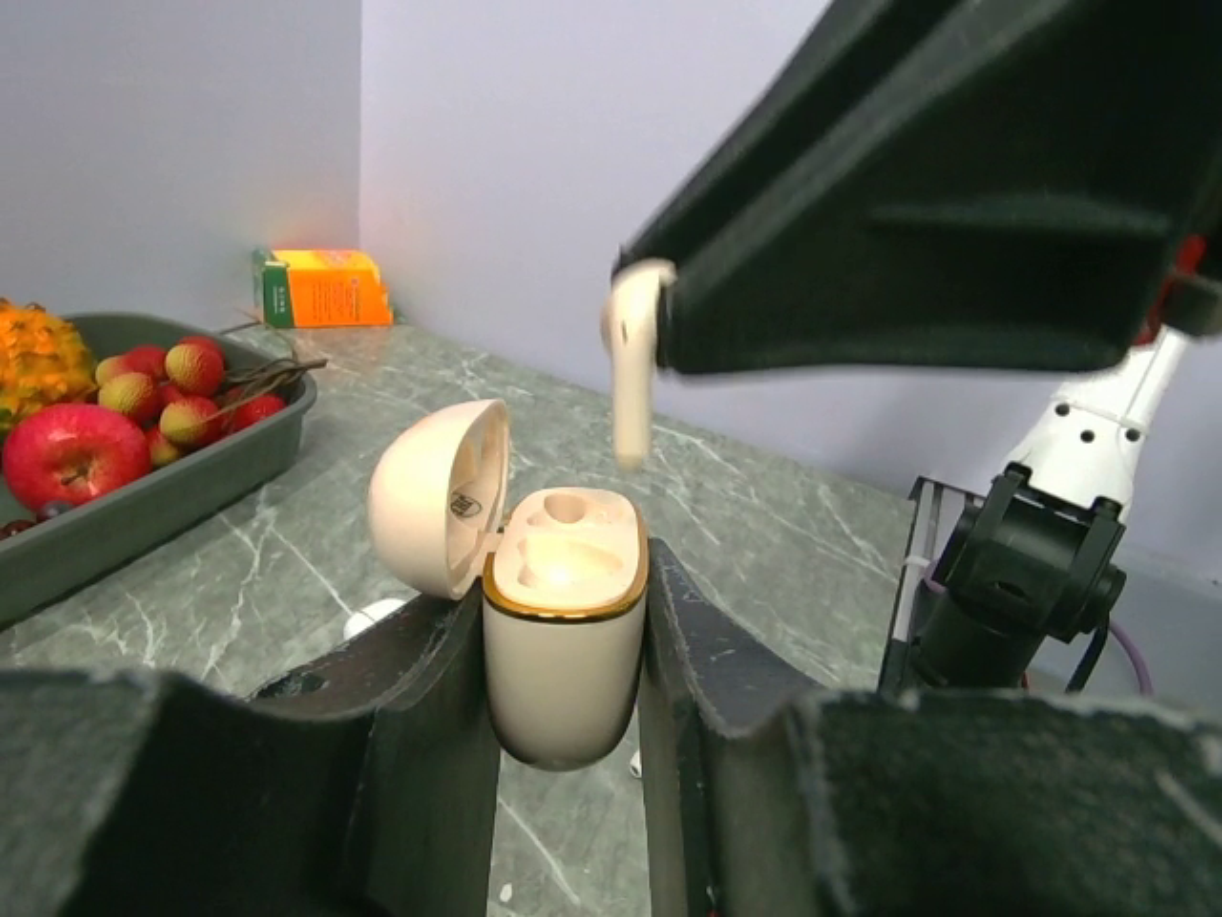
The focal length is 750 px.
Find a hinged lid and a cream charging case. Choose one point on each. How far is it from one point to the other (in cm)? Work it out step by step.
Hinged lid: pixel (440, 482), depth ≈ 9.4 cm
Cream charging case: pixel (566, 568), depth ≈ 10.0 cm
Difference in the image plane ≈ 1.9 cm
Depth difference = 10.0 − 9.4 = 0.6 cm
Distance = √(difference in the image plane² + depth difference²) = √(1.9² + 0.6²) = 2.0 cm
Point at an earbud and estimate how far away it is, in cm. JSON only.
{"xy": [631, 314], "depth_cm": 10.6}
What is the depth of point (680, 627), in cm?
9.6
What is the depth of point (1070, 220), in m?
0.109
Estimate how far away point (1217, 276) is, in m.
0.118
